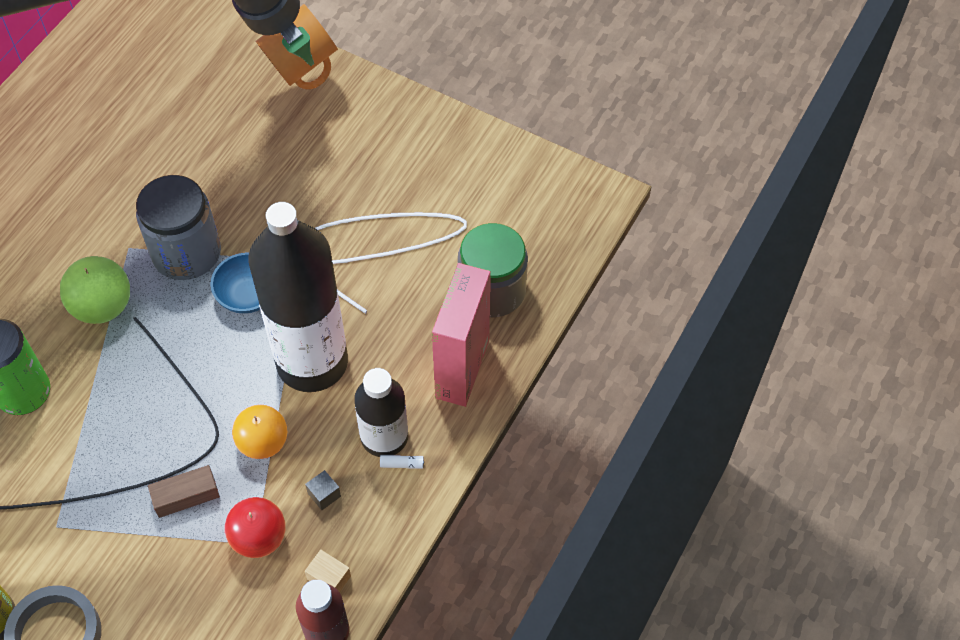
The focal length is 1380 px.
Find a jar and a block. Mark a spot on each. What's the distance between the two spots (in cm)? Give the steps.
Jar: at (178, 227), depth ≈ 162.8 cm
Block: at (328, 570), depth ≈ 150.7 cm
Gap in the image plane ≈ 42.9 cm
Depth gap = 162.8 - 150.7 = 12.1 cm
Total distance = √(gap in the image plane² + depth gap²) = √(42.9² + 12.1²) = 44.6 cm
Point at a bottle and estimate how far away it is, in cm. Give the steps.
Position in the image: (299, 301)
Edges: (260, 306), (336, 287)
Apparent size = √((336 - 260)² + (306 - 287)²) = 78 px
True size ≈ 8.4 cm
Depth = focal length × true size / apparent size = 1380 × 8.4 / 78 = 148.6 cm
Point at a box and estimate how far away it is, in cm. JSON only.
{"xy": [461, 334], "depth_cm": 150.3}
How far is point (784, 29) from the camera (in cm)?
281.2
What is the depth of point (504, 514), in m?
2.278
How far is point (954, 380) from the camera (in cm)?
240.8
